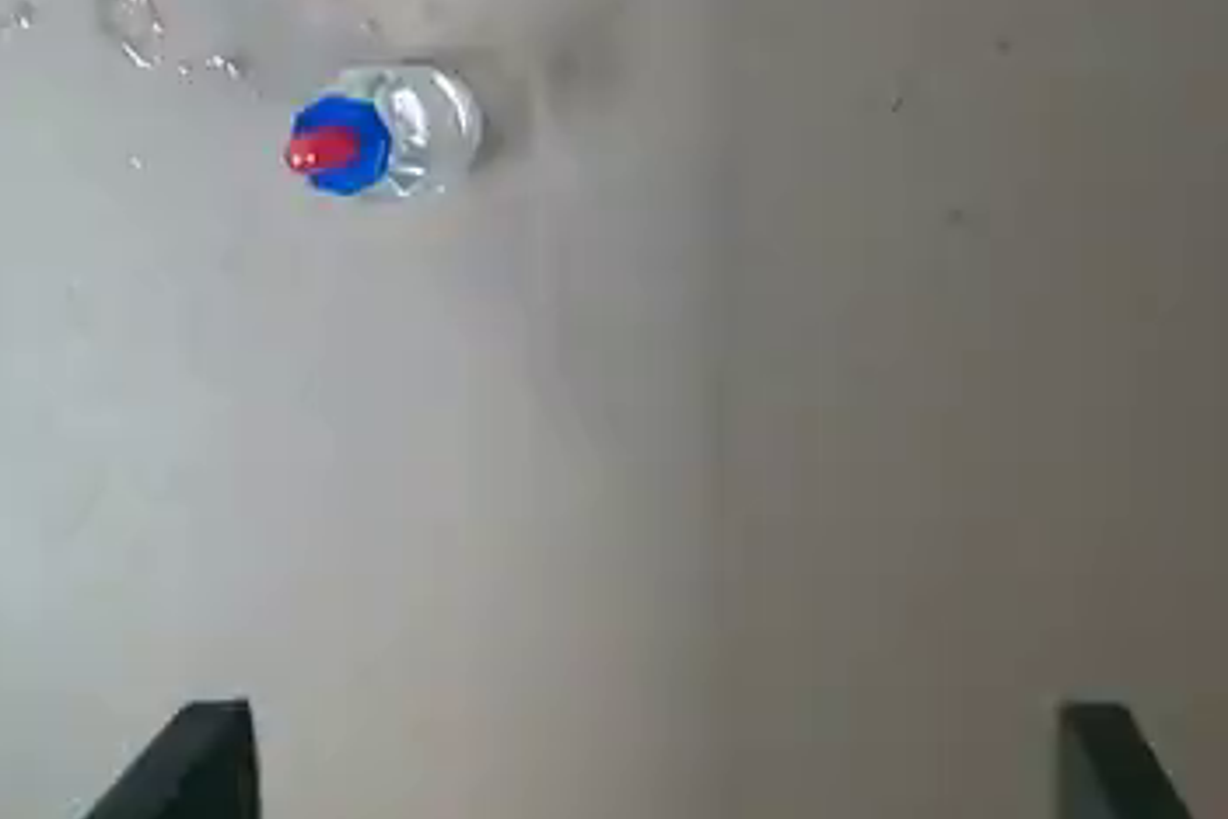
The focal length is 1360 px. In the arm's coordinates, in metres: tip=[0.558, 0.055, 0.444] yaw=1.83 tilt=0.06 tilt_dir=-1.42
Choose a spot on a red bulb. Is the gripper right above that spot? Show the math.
Red bulb: at (330, 148)
Going straight down, the gripper lands at: (784, 258)
Offset right in the picture ≈ -0.157 m
Offset up in the picture ≈ 0.053 m
Picture right, in the arm's axes = (cos(yaw), sin(yaw)) = (cos(1.83), sin(1.83)) = (-0.256, 0.967)
Picture up, in the arm's axes = (-sin(yaw), cos(yaw)) = (-0.967, -0.256)
Move = offset right × picture right + offset up × picture up = -0.157 × (-0.256, 0.967) + 0.053 × (-0.967, -0.256) = (-0.011, -0.165) m
New position = tip + move = (0.558, 0.055) + (-0.011, -0.165) = (0.547, -0.110) m
Distance to move = √((-0.011)² + (-0.165)²) = 0.165 m
Lined up (within 0.02 m)? 0.165 ≥ 0.02, so no
